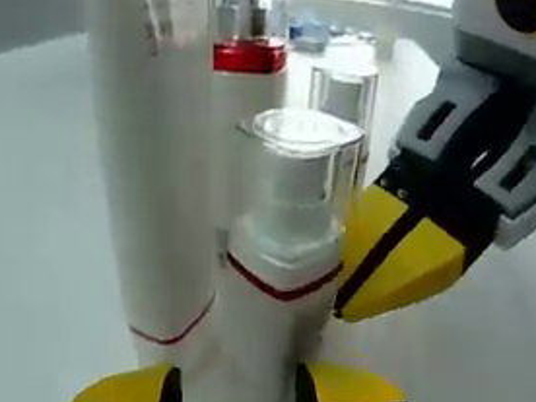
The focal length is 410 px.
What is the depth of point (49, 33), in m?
2.413
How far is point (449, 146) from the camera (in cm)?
14.9
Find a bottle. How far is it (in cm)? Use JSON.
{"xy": [280, 270], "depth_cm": 9.7}
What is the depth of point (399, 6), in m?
1.893
